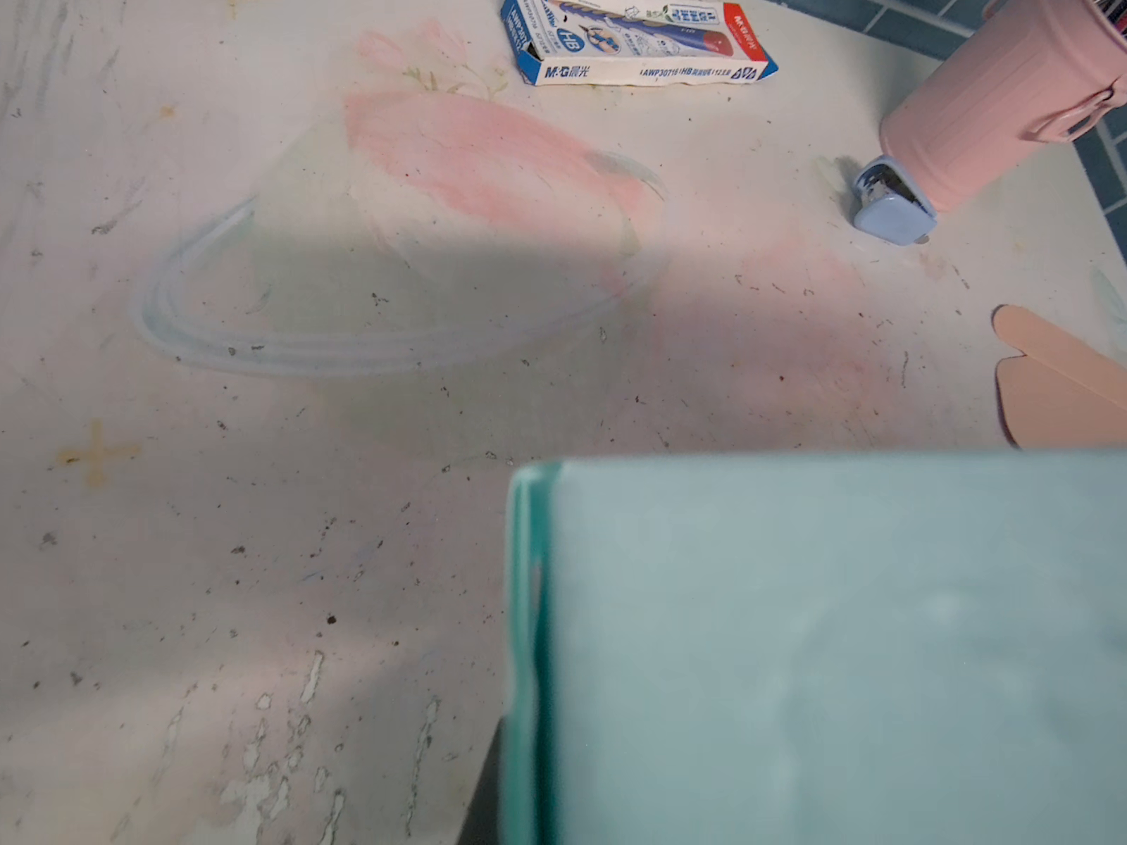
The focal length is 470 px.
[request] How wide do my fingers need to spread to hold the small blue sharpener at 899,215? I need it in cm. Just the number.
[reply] 6.1
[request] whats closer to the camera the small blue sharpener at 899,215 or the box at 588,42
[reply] box
